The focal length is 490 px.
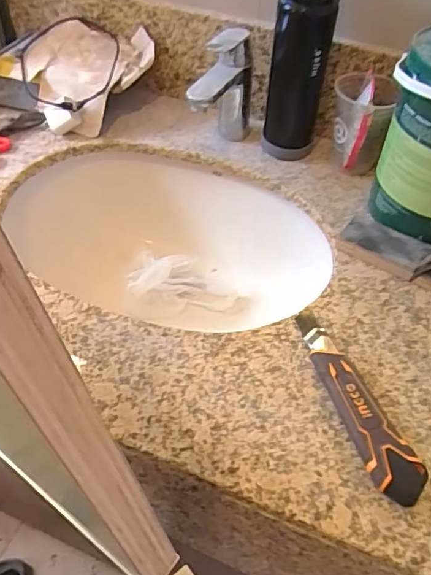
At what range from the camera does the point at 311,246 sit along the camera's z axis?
84.5 centimetres

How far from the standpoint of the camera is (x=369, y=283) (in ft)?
1.961

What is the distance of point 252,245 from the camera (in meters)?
0.855

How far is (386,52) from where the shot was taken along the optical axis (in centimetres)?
67.7

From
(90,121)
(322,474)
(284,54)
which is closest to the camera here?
(322,474)

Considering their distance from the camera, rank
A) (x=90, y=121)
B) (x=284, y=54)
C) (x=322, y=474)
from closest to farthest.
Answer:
(x=322, y=474)
(x=284, y=54)
(x=90, y=121)

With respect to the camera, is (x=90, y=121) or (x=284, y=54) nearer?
(x=284, y=54)

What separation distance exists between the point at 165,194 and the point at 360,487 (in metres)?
0.559

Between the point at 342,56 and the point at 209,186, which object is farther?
the point at 209,186

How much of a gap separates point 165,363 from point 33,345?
37.9cm

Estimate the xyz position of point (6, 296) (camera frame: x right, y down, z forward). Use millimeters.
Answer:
(-54, 2, 129)

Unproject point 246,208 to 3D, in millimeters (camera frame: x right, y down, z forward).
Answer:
(53, -133, 833)

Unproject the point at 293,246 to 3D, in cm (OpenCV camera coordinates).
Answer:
(13.5, -7.0, 85.0)

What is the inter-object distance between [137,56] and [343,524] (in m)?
0.736

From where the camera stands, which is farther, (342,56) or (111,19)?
(111,19)

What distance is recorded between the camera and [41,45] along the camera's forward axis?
78.5 centimetres

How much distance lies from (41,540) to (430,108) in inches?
48.16

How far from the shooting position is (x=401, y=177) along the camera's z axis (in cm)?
59.4

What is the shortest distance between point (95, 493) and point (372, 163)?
2.165 feet

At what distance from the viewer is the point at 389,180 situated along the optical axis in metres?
0.612

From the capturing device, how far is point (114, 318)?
1.803 feet

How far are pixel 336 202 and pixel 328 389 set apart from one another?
315mm

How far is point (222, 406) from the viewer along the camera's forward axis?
485mm
